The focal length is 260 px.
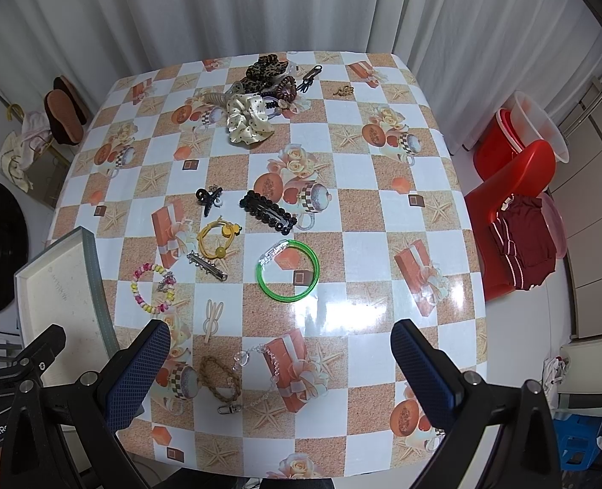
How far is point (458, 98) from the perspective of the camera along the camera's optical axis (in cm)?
77.1

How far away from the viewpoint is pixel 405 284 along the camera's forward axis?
1.072 ft

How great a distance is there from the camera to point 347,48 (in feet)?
2.119

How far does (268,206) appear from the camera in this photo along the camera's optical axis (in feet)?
1.142

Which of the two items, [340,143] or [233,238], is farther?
[340,143]

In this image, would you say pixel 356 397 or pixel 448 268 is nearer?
pixel 356 397

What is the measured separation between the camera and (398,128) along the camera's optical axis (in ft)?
1.358

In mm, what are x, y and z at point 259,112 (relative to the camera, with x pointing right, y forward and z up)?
(-59, 357, 200)

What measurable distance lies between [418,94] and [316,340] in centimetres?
50.6

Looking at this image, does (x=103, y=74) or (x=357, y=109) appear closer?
(x=357, y=109)

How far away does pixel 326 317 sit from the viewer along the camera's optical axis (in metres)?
0.311

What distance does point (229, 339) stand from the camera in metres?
0.297

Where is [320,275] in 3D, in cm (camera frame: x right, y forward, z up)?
(2.5, 32.8, -3.9)

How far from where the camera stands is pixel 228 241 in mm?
334

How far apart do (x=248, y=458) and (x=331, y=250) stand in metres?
0.296

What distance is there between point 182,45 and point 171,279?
74.2 centimetres

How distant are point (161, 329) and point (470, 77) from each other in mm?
1096

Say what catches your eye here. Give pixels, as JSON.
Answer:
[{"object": "clear bead chain", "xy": [263, 372]}]
